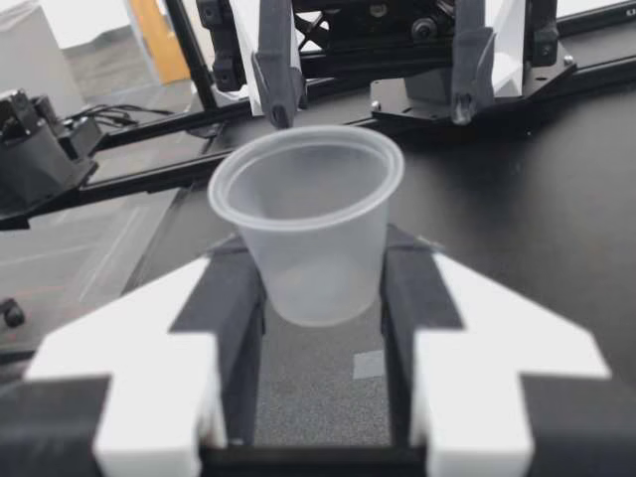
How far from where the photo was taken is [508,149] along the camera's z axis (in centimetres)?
51.8

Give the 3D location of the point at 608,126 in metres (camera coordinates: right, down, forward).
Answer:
(0.234, -0.097, 0.504)

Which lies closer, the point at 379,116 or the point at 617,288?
the point at 617,288

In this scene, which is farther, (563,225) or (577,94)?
(577,94)

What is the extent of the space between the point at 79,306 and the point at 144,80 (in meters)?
2.030

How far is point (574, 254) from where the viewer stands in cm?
37.3

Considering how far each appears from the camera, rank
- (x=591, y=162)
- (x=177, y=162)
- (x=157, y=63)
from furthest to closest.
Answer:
(x=157, y=63)
(x=177, y=162)
(x=591, y=162)

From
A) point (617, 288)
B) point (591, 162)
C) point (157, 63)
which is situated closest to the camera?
point (617, 288)

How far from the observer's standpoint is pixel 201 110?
2.615 feet

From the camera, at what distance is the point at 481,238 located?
1.362ft

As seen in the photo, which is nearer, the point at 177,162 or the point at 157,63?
the point at 177,162

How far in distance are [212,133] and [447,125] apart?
12.38 inches

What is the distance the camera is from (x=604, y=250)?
36.8 centimetres

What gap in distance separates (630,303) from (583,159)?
17.7 cm

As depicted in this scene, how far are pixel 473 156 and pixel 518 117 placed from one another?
78 millimetres

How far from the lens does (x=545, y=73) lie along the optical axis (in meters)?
0.580

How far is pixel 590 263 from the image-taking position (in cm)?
36.2

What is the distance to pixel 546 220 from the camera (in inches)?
16.29

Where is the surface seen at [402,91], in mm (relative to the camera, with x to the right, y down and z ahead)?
(89, -158, 640)

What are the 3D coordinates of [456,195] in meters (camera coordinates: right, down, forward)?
(0.106, -0.040, 0.476)

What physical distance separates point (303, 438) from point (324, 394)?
3.0 cm

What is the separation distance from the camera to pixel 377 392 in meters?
0.321

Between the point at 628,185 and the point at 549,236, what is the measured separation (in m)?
0.075
